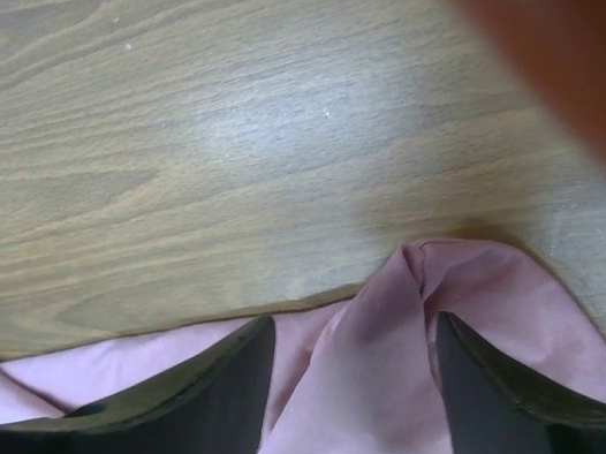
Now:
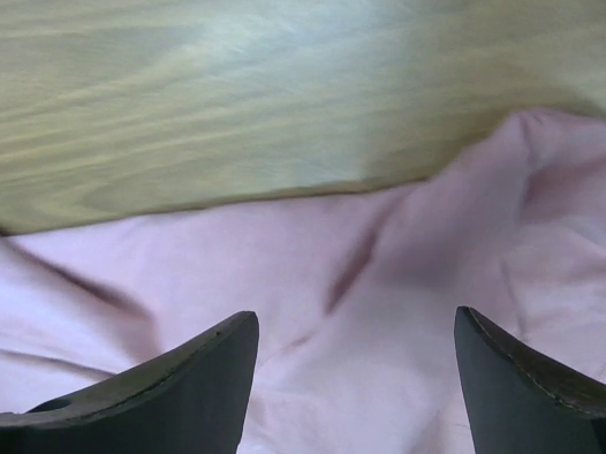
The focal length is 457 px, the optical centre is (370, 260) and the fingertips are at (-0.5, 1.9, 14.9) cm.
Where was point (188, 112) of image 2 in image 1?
[147, 240]
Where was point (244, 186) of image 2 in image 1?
[199, 304]
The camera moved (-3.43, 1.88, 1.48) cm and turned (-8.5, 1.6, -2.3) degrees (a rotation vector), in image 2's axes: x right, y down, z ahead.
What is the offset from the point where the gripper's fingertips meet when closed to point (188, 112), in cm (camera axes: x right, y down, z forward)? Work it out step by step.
Same point in image 1: (147, 240)
Lens distortion: small
Without the rotation = (147, 240) rotated by (8.5, -1.6, 2.3) degrees = (129, 161)
Disparity in x = 129 - 188 = -59 px
Pixels from centre = 129 - 370 = -241 px
Depth = (focal length · move right - pixels from centre · move ahead) / disparity = (457 · (-3.43) - (-241) · 1.48) / (-59) = (-1567.51 - (-356.68)) / (-59) = -1210.83 / (-59) = 20.5 cm
Right of the camera = (x - centre x) · depth / focal length = (188 - 370) · 20.5 / 457 = -8.2 cm
Down from the camera = (y - centre y) · depth / focal length = (112 - 260) · 20.5 / 457 = -6.6 cm
From the fingertips = (right, down, depth) - fingertips = (-8.2, -6.6, 20.5) - (-0.5, 1.9, 14.9) = (-7.7, -8.5, 5.6) cm
Between the fingers? no
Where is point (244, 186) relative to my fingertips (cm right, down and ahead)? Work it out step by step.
Same point in image 1: (199, 304)
Lens distortion: small
Without the rotation = (199, 304) rotated by (8.5, -1.6, 2.3) degrees = (184, 229)
Disparity in x = 184 - 244 = -60 px
Pixels from centre = 184 - 370 = -186 px
Depth = (focal length · move right - pixels from centre · move ahead) / disparity = (457 · (-3.43) - (-186) · 1.48) / (-60) = (-1567.51 - (-275.28)) / (-60) = -1292.23 / (-60) = 21.5 cm
Right of the camera = (x - centre x) · depth / focal length = (244 - 370) · 21.5 / 457 = -5.9 cm
Down from the camera = (y - centre y) · depth / focal length = (186 - 260) · 21.5 / 457 = -3.5 cm
From the fingertips = (right, down, depth) - fingertips = (-5.9, -3.5, 21.5) - (-0.5, 1.9, 14.9) = (-5.4, -5.4, 6.6) cm
Between the fingers? no
